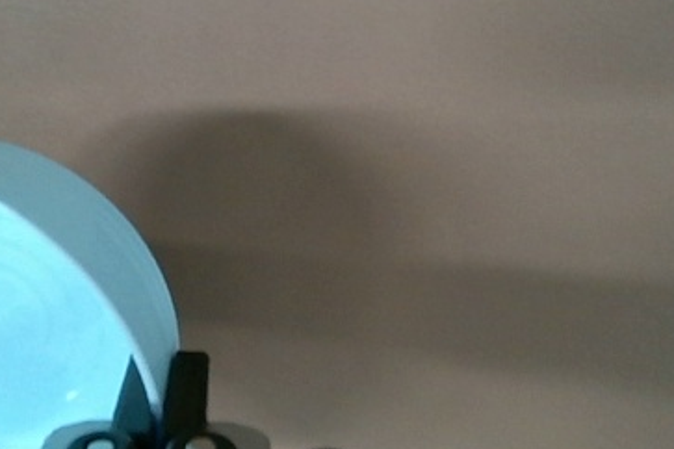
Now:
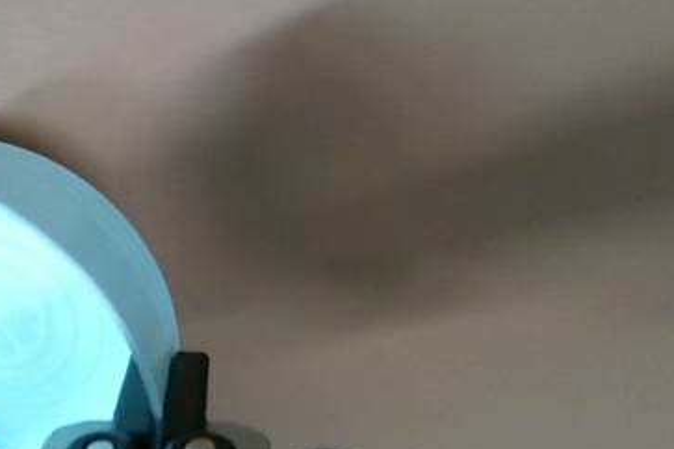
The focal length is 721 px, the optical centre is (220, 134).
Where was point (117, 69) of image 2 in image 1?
out of view
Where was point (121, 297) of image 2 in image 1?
moved
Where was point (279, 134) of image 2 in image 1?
out of view
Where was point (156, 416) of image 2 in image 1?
on the gripper
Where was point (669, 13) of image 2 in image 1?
out of view
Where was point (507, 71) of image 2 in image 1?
out of view
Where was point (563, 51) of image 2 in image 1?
out of view
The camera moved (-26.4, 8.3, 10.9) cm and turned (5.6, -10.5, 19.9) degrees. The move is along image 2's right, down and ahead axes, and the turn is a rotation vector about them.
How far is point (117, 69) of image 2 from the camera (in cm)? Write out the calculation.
In image 1: out of view, so can't triangulate
Depth ≈ 28.8 cm
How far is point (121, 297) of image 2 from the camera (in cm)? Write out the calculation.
In image 1: it moved, so can't triangulate
Depth ≈ 13.7 cm
